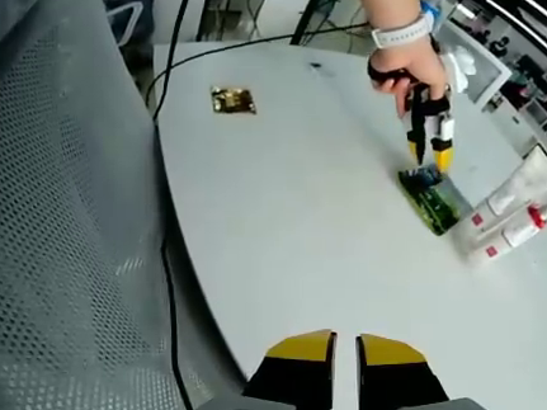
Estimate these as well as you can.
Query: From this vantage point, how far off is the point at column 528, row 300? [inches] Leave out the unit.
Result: 11.7
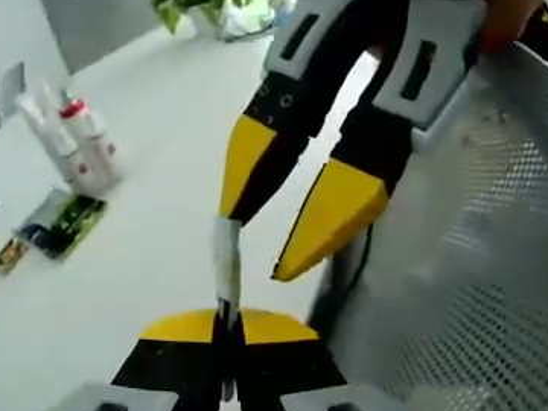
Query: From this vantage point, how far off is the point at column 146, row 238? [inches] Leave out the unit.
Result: 14.0
